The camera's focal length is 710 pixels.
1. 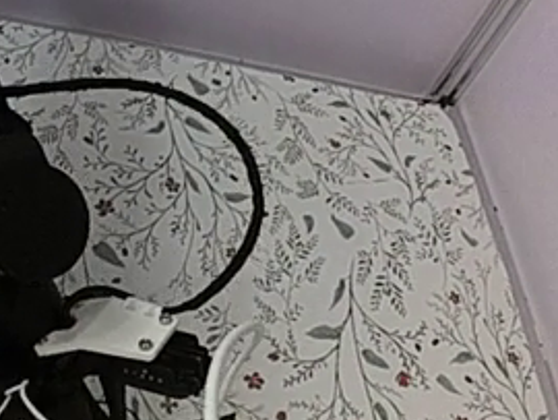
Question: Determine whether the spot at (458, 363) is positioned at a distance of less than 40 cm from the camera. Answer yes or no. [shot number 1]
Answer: no

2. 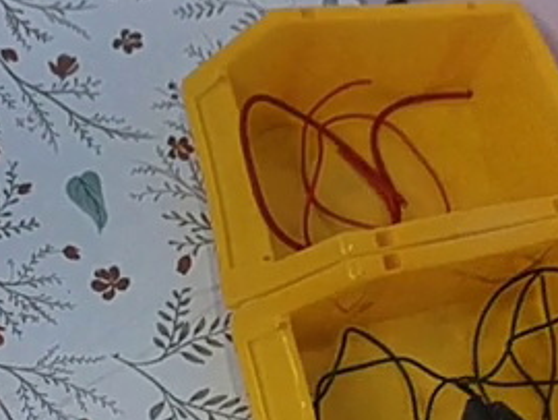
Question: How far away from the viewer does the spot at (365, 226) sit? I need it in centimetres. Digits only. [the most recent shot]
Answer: 35.8

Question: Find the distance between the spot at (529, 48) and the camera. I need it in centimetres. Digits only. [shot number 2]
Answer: 33.5

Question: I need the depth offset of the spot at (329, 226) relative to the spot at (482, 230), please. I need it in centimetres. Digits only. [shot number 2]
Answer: 7.2

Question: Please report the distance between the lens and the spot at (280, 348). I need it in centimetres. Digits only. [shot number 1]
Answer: 62.3

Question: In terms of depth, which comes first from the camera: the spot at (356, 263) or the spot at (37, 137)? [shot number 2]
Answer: spot at (356, 263)

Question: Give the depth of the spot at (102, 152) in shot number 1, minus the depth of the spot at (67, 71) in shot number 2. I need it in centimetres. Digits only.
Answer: 30.5

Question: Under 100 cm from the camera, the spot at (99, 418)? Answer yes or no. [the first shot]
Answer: yes

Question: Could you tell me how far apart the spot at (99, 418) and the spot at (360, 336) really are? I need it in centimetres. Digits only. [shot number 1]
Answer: 28.9

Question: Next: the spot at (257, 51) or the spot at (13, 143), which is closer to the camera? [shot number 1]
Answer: spot at (13, 143)

